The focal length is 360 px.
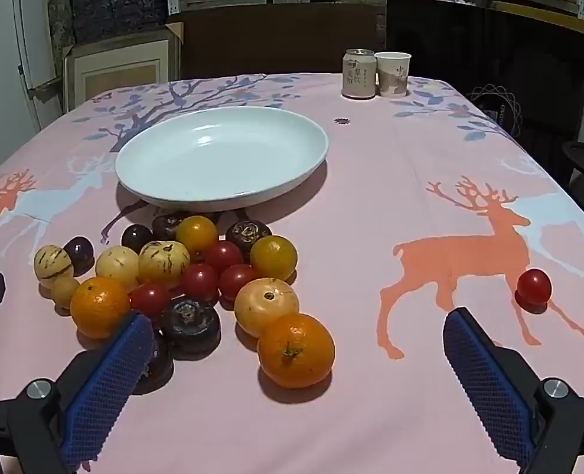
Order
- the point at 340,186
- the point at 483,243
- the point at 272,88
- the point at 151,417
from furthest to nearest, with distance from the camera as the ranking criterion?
the point at 272,88 > the point at 340,186 > the point at 483,243 > the point at 151,417

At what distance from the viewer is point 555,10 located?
110.0 cm

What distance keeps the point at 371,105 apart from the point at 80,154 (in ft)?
1.677

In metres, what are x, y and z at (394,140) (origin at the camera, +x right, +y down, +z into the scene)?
(0.147, -0.138, 0.497)

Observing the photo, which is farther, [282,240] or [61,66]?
[61,66]

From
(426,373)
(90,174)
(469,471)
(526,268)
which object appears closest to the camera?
(469,471)

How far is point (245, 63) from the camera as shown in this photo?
140.9 centimetres

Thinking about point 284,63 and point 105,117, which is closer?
point 105,117

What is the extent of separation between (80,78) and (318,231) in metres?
1.667

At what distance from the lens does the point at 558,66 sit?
3.828 feet

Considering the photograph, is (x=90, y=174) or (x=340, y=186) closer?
(x=340, y=186)

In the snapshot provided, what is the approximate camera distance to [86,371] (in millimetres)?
76

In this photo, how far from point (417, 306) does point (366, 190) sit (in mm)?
169

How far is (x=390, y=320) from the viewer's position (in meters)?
0.254

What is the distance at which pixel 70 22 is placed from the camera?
54.65 inches

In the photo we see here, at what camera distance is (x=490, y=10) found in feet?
3.576

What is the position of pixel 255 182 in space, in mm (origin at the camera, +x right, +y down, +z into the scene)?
(-40, -61, 399)

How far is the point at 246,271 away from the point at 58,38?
186.7cm

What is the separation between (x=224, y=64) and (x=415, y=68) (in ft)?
2.625

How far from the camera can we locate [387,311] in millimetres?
261

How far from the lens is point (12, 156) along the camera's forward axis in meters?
0.504

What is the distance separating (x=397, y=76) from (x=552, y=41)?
117.9cm

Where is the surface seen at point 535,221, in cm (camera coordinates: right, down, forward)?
(25.8, -1.2, 32.5)
